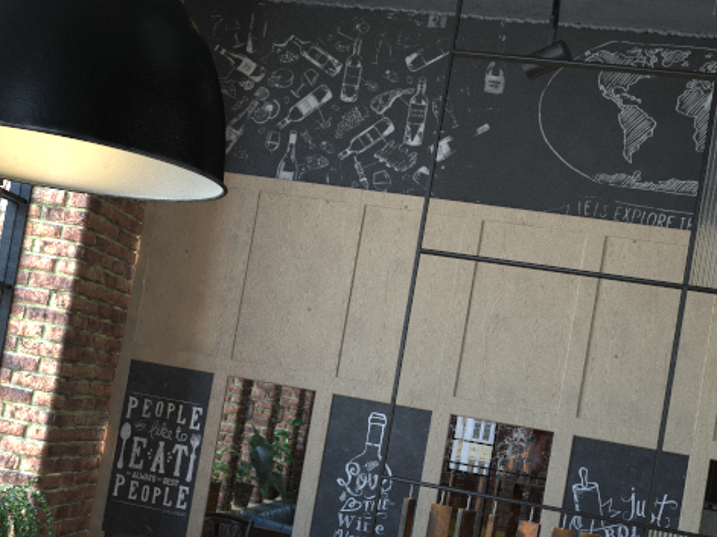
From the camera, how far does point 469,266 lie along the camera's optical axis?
5753 millimetres

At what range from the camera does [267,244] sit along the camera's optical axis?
585 cm

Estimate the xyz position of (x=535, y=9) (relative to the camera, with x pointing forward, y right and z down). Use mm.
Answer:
(5727, 693, -1049)

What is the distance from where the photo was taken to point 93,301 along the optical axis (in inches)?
212

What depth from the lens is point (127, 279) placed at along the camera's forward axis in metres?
5.82

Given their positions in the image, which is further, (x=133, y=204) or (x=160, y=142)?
(x=133, y=204)

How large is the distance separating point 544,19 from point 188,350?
6.66ft

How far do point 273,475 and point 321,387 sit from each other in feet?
1.41

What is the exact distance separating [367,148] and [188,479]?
1.62 metres

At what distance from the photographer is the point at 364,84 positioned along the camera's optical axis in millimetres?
5912

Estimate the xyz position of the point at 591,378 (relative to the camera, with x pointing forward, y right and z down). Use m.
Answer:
(5.66, 0.91, 0.44)

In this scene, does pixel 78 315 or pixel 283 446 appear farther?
pixel 283 446

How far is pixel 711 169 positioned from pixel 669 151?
1.80 meters

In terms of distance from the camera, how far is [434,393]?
5710 mm

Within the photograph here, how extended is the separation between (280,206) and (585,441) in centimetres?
158

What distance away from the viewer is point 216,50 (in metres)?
6.00

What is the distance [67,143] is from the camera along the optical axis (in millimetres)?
2061

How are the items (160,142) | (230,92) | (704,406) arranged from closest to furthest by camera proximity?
1. (160,142)
2. (704,406)
3. (230,92)

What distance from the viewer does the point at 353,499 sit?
569 centimetres

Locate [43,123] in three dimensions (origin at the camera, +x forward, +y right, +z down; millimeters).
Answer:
(1561, -371, -173)

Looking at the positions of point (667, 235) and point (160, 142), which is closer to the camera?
point (160, 142)

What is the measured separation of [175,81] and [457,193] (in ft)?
13.8

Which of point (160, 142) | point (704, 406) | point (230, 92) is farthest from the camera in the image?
point (230, 92)
